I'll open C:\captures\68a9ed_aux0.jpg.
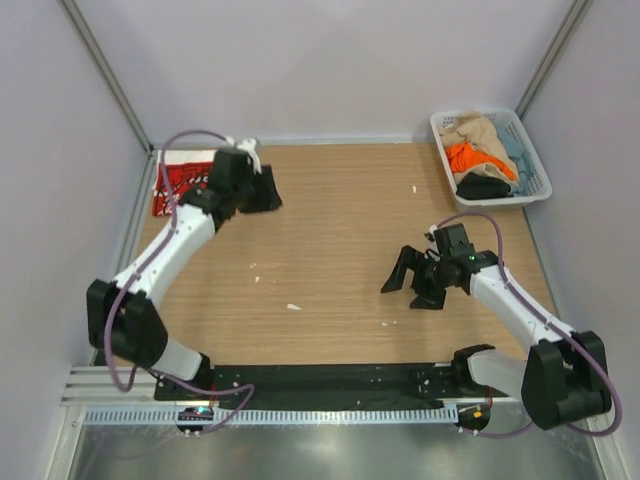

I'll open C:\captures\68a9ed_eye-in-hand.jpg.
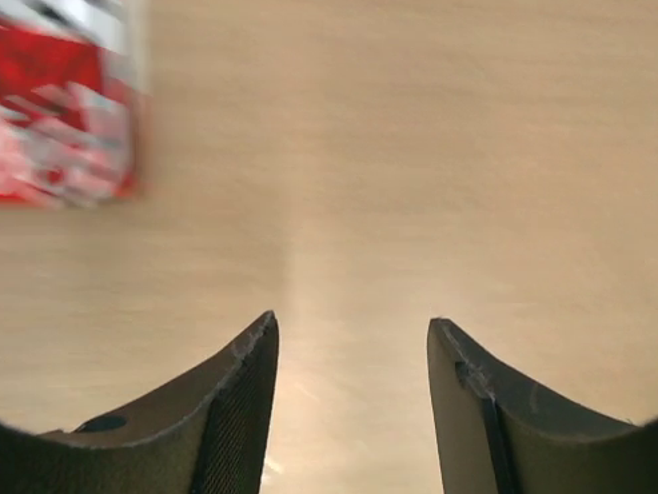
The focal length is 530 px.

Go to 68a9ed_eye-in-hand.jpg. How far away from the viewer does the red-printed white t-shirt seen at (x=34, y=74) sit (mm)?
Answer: Approx. 312 millimeters
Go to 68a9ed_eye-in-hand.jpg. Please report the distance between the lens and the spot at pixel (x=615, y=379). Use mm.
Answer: Approx. 394 millimeters
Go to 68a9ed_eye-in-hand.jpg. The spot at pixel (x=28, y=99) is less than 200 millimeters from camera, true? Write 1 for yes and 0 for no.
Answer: 0
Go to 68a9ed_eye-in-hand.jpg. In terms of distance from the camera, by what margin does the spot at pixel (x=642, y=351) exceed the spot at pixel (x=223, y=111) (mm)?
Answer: Approx. 60 millimeters
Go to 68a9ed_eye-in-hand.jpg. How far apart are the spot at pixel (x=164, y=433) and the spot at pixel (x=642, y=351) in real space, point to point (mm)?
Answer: Approx. 432 millimeters
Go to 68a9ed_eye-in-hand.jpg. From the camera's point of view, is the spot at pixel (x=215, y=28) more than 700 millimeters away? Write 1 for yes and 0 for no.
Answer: 0
